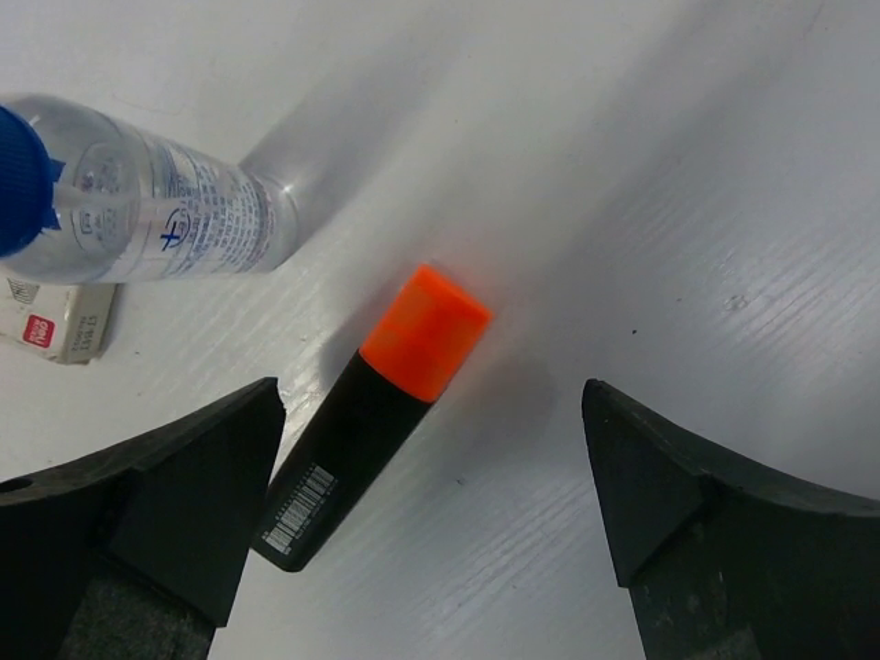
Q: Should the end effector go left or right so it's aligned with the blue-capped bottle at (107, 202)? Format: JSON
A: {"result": "left"}
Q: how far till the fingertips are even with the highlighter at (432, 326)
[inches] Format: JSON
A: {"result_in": 0.6}
